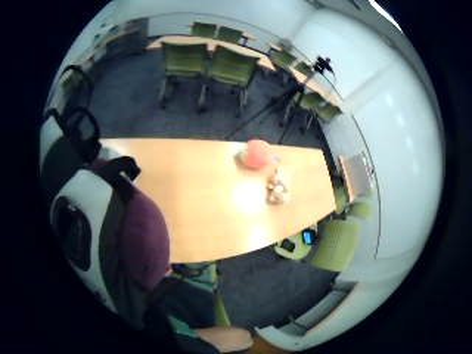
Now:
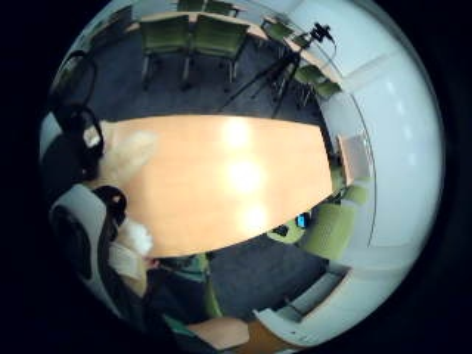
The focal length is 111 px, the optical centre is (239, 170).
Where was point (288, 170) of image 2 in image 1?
[295, 188]
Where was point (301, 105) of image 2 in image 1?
[305, 129]
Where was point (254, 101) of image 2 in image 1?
[262, 125]
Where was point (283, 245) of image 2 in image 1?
[290, 261]
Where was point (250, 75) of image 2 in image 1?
[258, 102]
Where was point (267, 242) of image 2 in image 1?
[275, 258]
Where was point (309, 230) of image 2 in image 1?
[315, 246]
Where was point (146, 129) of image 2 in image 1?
[181, 148]
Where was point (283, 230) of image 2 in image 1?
[291, 246]
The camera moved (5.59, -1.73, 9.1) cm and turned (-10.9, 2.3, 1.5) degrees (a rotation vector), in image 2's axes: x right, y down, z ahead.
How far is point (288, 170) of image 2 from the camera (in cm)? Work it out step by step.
Match in image 1: (295, 188)
Lens distortion: small
With the camera's turn undone = (295, 188) rotated by (10.9, -2.3, -1.5) degrees = (289, 165)
Parallax in y = 165 - 170 = -5 px, too small to triangulate
Estimated depth ≈ 47.5 cm
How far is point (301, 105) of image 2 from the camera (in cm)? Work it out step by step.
Match in image 1: (305, 129)
Lens distortion: too large to triangulate
Estimated depth ≈ 177.9 cm
